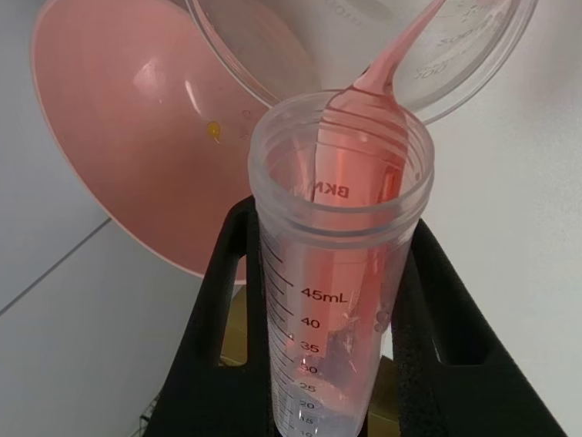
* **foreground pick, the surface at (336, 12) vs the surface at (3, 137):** surface at (336, 12)
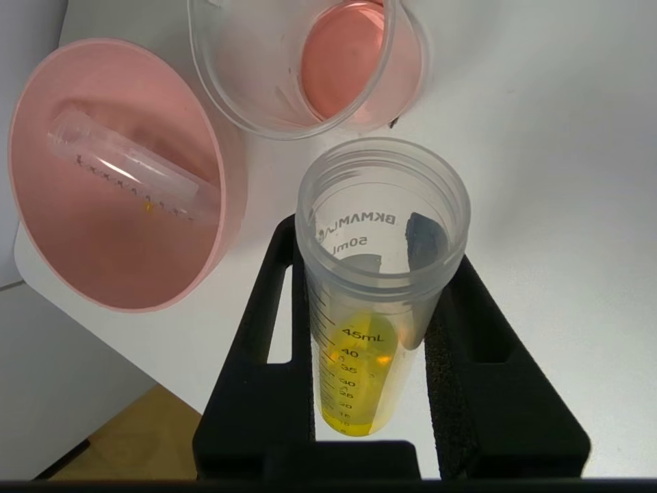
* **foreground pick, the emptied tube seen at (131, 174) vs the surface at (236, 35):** surface at (236, 35)
